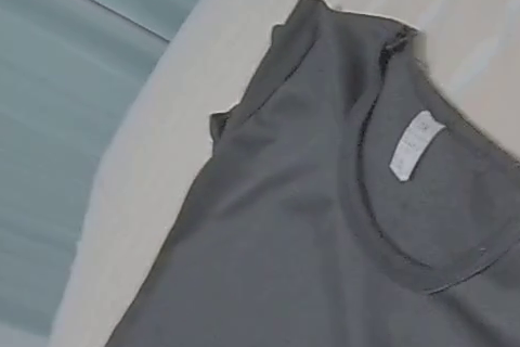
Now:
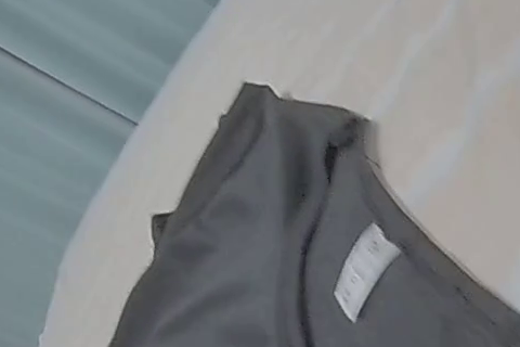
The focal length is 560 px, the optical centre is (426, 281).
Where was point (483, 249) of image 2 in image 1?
[508, 125]
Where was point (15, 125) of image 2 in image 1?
[51, 39]
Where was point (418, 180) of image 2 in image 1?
[459, 76]
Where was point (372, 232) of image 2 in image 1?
[422, 115]
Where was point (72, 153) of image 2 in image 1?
[98, 68]
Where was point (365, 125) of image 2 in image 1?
[414, 34]
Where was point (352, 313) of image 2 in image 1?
[404, 176]
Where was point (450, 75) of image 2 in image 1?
out of view
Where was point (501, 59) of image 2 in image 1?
out of view
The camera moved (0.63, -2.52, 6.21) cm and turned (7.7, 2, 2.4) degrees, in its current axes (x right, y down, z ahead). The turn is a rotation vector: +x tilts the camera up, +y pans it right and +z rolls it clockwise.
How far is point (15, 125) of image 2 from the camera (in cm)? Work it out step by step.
Same point in image 1: (51, 39)
Lens distortion: too large to triangulate
Depth ≈ 140.6 cm
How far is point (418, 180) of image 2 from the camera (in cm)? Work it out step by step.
Same point in image 1: (459, 76)
Lens distortion: too large to triangulate
Depth ≈ 21.4 cm
